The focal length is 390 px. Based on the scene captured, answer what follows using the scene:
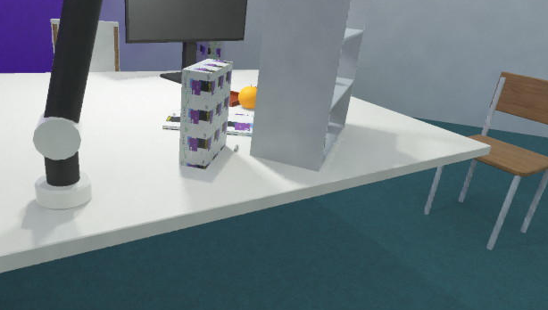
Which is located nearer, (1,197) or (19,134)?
(1,197)

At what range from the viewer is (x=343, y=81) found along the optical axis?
1127mm

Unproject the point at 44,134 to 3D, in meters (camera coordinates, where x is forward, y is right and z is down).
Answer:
(0.558, -0.343, -0.030)

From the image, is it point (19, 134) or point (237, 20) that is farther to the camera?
point (237, 20)

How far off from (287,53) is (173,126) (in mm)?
380

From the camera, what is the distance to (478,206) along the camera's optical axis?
2.609 m

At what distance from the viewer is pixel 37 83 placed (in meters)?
1.271

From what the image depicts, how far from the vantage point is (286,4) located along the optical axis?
0.782m

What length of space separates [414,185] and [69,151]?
8.388 ft

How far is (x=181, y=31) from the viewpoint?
1491mm

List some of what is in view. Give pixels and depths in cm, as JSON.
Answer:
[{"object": "box", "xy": [203, 111], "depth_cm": 76.9}]

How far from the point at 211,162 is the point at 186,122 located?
114 millimetres

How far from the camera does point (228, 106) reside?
0.913 m

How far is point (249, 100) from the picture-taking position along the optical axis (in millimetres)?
1248

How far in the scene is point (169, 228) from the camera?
2.099 feet

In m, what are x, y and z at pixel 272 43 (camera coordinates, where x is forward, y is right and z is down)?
(0.815, -0.004, -0.235)

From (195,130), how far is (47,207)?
1.000 ft
